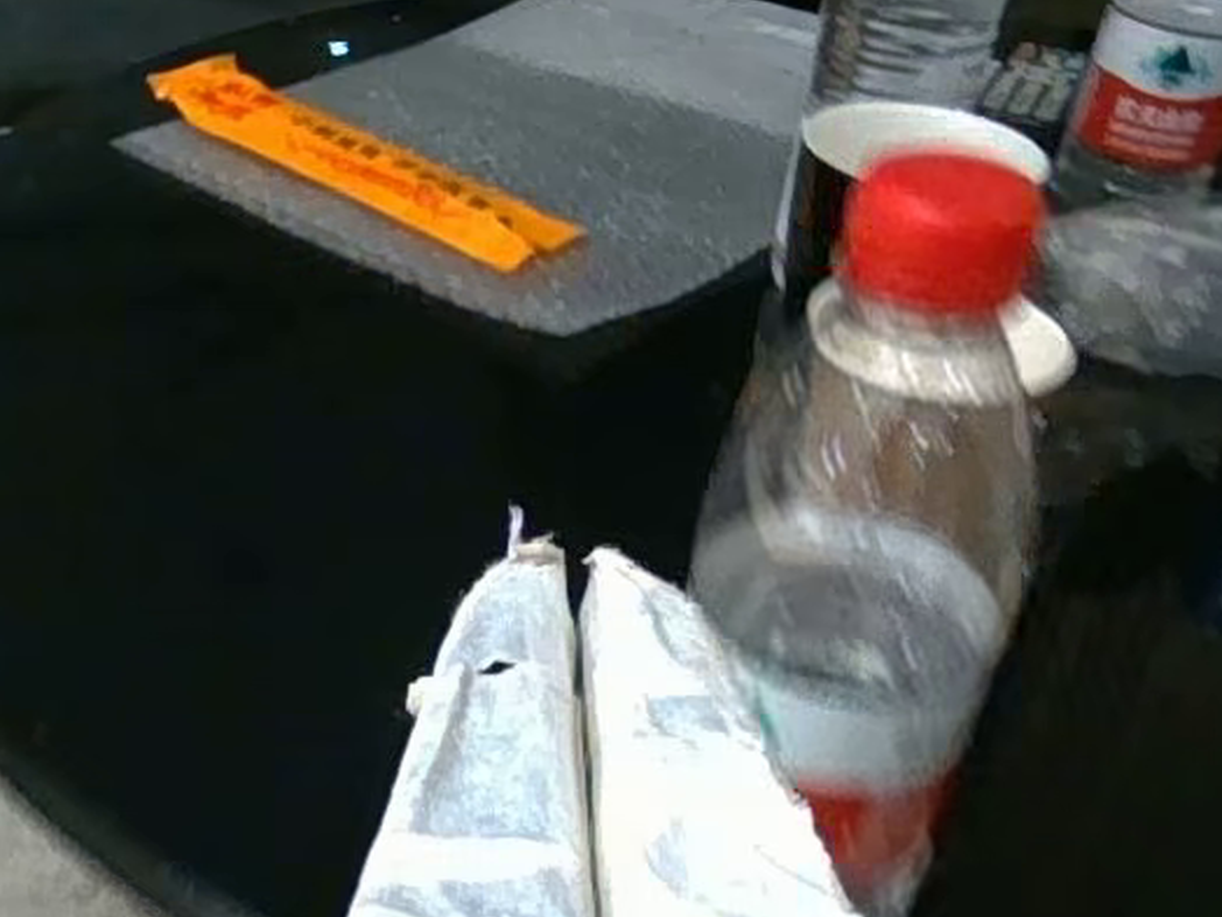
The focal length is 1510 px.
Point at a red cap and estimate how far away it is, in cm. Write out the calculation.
Location: (947, 211)
Opposite edges: (844, 214), (1035, 249)
Span in pixels = √((1035 − 844)² + (249 − 214)²) = 194 px
Physical span ≈ 3.2 cm
Depth = focal length × physical span / span in pixels = 1510 × 3.2 / 194 = 24.9 cm
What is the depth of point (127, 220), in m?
0.721
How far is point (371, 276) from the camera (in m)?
0.693
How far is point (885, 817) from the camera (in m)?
0.319
